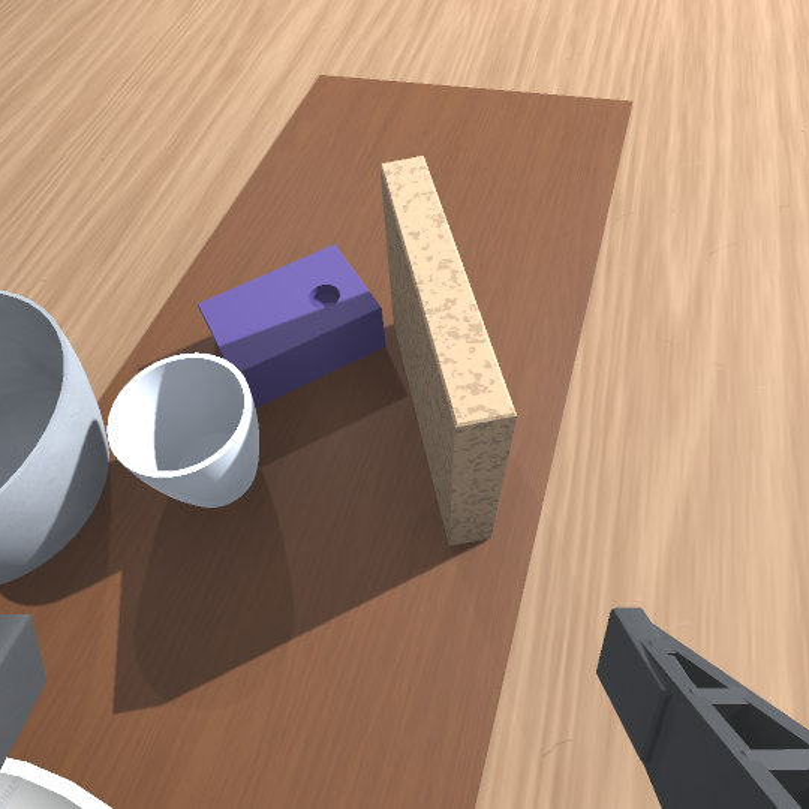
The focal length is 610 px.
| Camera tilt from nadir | 33 degrees |
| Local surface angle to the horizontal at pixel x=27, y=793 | 37 degrees |
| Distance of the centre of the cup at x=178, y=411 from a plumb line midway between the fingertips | 13 cm |
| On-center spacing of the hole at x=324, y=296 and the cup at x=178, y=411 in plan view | 10 cm |
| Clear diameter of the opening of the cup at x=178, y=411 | 5 cm |
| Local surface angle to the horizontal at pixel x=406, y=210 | 0 degrees |
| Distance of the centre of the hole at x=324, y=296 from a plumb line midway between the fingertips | 19 cm |
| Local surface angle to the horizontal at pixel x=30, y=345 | 78 degrees |
